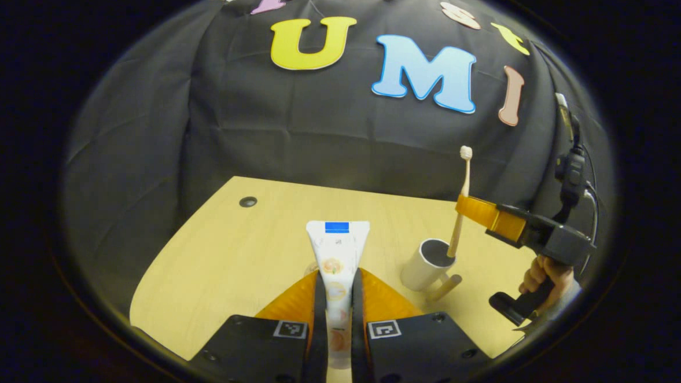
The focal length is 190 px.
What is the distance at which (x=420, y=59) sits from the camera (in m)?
0.492

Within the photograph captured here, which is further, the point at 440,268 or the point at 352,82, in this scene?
the point at 352,82

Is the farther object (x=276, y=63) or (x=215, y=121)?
(x=215, y=121)

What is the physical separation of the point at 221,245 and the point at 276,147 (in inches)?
20.16

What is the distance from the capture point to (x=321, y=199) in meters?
0.640

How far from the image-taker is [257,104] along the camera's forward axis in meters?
0.645

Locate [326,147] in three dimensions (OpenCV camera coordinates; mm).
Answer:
(-56, -204, 731)

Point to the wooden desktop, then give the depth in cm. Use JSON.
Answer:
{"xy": [229, 256], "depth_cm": 36.0}

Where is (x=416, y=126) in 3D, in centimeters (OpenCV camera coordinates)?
(29.4, -28.7, 63.8)

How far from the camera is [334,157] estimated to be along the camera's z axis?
0.750 m

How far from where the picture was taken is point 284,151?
0.748 meters

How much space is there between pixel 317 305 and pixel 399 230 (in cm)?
49.1

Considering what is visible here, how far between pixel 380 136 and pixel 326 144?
22.0 centimetres

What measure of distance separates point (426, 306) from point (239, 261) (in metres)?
0.436

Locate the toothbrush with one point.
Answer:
(456, 232)

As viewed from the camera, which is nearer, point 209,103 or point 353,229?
point 353,229

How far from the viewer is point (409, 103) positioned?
0.598m

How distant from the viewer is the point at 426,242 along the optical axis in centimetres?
35.0

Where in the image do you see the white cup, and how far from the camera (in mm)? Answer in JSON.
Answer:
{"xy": [426, 265], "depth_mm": 301}

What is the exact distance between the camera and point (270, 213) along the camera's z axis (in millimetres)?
539
